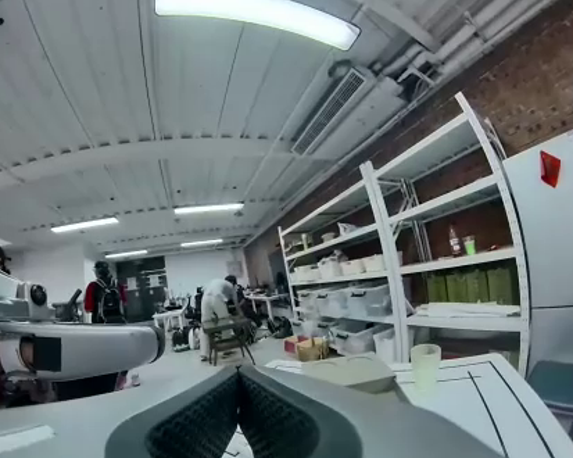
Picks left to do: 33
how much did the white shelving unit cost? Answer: Can't tell from the photo
Which is at a greater distance from the camera, point (183, 293) or point (400, 135)? Answer: point (183, 293)
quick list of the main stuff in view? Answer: Shelves, bins, a table, a cup, ceiling lights, people
What is the distance between the camera and point (139, 196)? Measure in m. Answer: 2.95
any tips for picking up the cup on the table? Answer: Grip it gently around the sides and keep it upright in case there's something in it.
Say the depth of point (351, 161). Measure in m. Answer: 2.90
Which is the far one, point (357, 164) or the container at (358, 372)? Answer: point (357, 164)
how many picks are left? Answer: 33 picks
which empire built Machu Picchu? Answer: The Inca Empire
